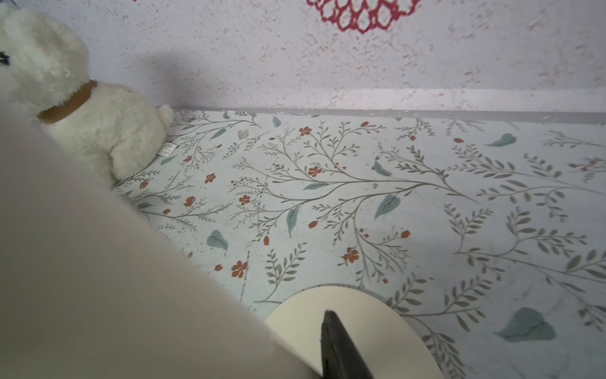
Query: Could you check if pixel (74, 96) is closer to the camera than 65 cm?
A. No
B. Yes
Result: B
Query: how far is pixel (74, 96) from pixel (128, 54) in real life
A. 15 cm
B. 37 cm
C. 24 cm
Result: C
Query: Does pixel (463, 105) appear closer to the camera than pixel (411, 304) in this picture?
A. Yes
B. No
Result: B
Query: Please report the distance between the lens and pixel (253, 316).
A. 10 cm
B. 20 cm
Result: B
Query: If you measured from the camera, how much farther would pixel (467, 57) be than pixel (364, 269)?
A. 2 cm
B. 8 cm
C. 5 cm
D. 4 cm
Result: B
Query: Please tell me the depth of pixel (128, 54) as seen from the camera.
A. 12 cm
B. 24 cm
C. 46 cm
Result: C
